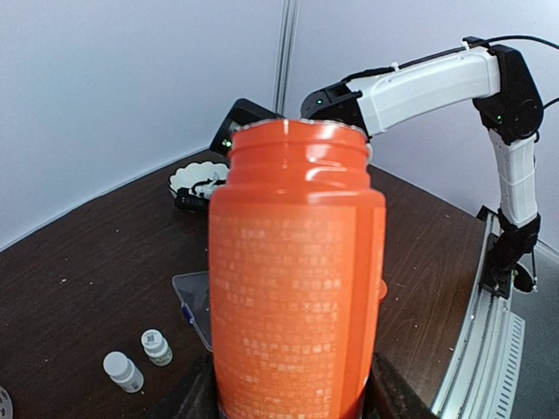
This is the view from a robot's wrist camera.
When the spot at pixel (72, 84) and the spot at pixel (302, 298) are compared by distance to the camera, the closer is the spot at pixel (302, 298).
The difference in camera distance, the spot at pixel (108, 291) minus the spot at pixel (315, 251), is 315 millimeters.
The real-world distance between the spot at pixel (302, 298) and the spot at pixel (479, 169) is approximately 769 millimeters.
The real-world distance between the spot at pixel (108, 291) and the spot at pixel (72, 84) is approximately 392 millimeters.
